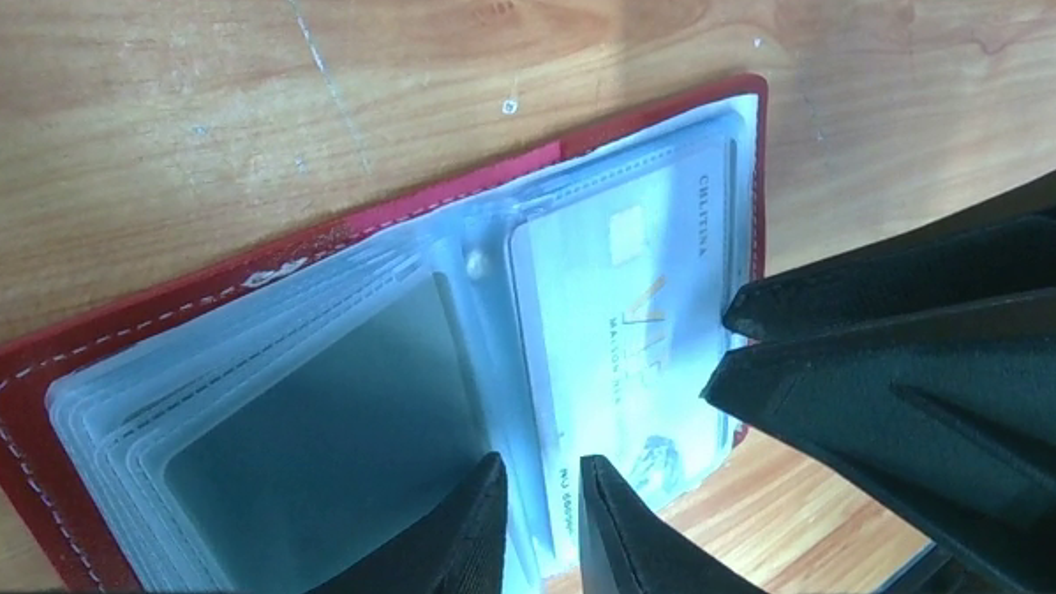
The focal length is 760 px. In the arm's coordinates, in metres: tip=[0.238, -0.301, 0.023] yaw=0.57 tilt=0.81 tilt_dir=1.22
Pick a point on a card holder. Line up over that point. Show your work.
Card holder: at (223, 430)
Going straight down, the gripper lands at: (509, 452)
Gap right in the image ≈ -0.054 m
Gap up in the image ≈ 0.023 m
Image right, in the arm's axes = (cos(yaw), sin(yaw)) = (cos(0.57), sin(0.57)) = (0.842, 0.540)
Image up, in the arm's axes = (-sin(yaw), cos(yaw)) = (-0.540, 0.842)
Move = gap right × image right + gap up × image up = -0.054 × (0.842, 0.540) + 0.023 × (-0.540, 0.842) = (-0.058, -0.010) m
Target = tip + move = (0.238, -0.301) + (-0.058, -0.010) = (0.180, -0.311) m
Length of the move = √((-0.058)² + (-0.010)²) = 0.059 m
Already lined up (within 0.02 m)? 0.059 ≥ 0.02, so no
